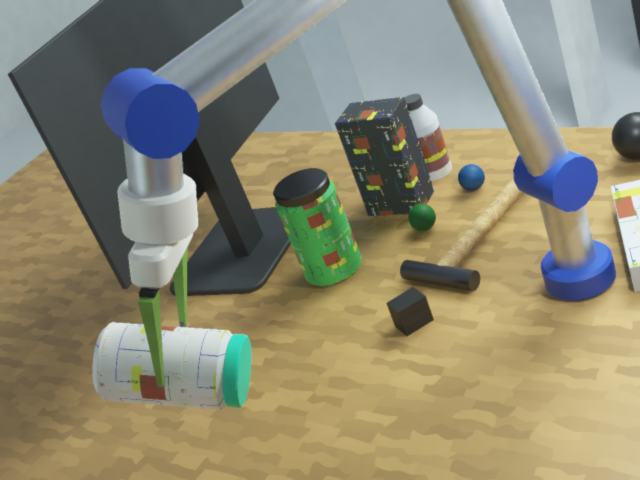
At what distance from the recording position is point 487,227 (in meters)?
1.370

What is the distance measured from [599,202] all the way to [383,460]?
0.502m

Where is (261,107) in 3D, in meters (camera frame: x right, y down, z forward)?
(-0.095, -0.216, 1.640)

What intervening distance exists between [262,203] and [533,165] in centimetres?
65.4

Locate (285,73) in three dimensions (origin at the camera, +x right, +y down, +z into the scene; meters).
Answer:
(-0.114, -0.552, 3.332)

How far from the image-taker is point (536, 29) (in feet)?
12.600

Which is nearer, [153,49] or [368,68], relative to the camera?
[153,49]

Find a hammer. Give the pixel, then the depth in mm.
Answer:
[462,248], 1336 mm

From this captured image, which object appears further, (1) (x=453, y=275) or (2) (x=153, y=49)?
(2) (x=153, y=49)

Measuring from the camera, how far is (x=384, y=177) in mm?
1475

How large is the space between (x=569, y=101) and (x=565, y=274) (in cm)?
219.8

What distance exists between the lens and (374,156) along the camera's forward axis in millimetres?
1459

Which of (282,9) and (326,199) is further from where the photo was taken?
(326,199)

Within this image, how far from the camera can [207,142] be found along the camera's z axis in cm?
145.3

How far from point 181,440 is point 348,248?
0.351m

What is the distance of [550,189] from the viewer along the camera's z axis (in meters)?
1.117

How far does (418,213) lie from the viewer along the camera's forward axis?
4.663ft

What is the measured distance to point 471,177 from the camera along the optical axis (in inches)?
57.76
